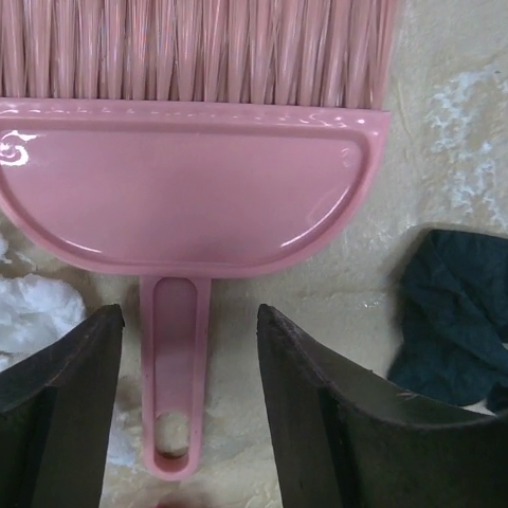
Suppose the image is a map with north at the bottom. Is the pink brush at (175,180) north of the white scrap at (5,307)? Format: JSON
Answer: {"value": "no"}
If the picture were gradually cropped from its right side, which of the pink brush at (175,180) or the dark scrap at (497,318) would survive longer? Format: JSON
Answer: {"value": "the pink brush"}
Would a robot be mistaken if it reported that the white scrap at (5,307) appears left of the dark scrap at (497,318) in the camera image? Format: JSON
Answer: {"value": "no"}
With the photo rotated by two full turns, is the white scrap at (5,307) to the right or left of the brush handle at (178,369)? Format: JSON
Answer: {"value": "left"}
If the two vertical halves of the frame changed places, would the pink brush at (175,180) be found to the left of the centre line? Format: JSON
Answer: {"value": "no"}
